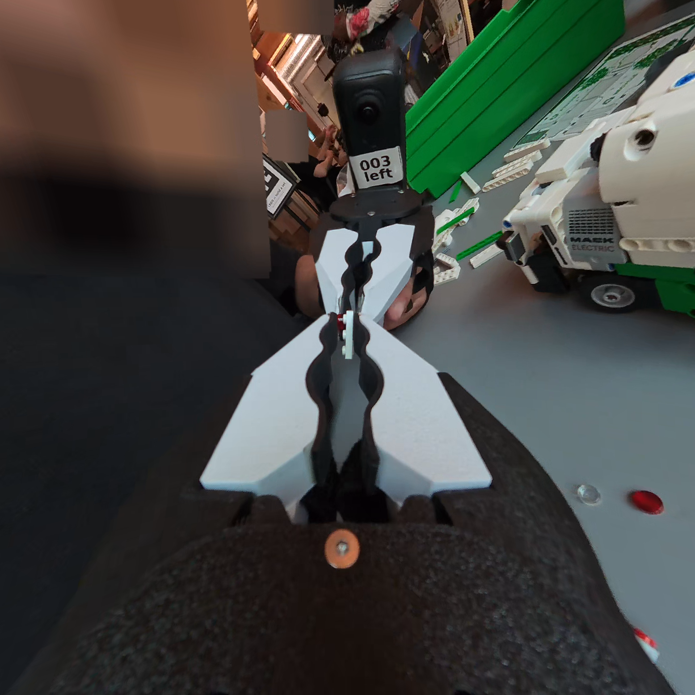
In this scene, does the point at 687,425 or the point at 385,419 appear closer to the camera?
the point at 385,419

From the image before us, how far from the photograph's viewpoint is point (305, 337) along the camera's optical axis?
0.11 m

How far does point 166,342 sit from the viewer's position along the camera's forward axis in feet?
0.74

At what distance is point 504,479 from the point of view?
6.4 centimetres

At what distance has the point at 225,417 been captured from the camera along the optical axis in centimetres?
8.0

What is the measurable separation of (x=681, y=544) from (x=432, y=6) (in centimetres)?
156.0

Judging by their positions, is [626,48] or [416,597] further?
[626,48]

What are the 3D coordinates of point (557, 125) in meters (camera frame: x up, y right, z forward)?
(0.250, 0.237, 0.329)

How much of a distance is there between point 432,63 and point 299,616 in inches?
61.09

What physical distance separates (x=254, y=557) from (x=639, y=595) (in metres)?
0.14

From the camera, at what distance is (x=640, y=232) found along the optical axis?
0.11m

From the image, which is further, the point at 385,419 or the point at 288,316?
the point at 288,316

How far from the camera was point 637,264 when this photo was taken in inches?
5.01

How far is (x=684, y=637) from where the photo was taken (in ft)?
0.30

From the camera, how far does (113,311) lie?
212mm

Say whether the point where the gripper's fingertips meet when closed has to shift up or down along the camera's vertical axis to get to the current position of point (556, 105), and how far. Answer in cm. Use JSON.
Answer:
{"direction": "up", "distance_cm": 28.5}

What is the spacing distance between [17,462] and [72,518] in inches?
1.56

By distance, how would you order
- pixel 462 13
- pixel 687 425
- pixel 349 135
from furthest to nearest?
pixel 462 13, pixel 349 135, pixel 687 425

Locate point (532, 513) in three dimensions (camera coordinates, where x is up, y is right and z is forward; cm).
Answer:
(-3.3, 3.7, 5.8)

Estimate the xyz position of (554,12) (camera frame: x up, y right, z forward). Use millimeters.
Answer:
(381, 235, 331)

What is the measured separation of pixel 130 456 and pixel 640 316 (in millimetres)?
302

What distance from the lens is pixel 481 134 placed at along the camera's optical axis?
40.6cm

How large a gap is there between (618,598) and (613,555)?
0.52 inches

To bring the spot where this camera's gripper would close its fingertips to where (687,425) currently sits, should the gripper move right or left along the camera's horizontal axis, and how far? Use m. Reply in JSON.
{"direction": "right", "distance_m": 0.138}

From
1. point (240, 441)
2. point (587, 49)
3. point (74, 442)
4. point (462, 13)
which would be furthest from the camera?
point (462, 13)

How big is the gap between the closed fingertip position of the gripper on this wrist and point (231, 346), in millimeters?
154

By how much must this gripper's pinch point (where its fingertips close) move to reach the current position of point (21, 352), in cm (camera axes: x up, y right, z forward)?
(-1.8, -18.6, 1.5)
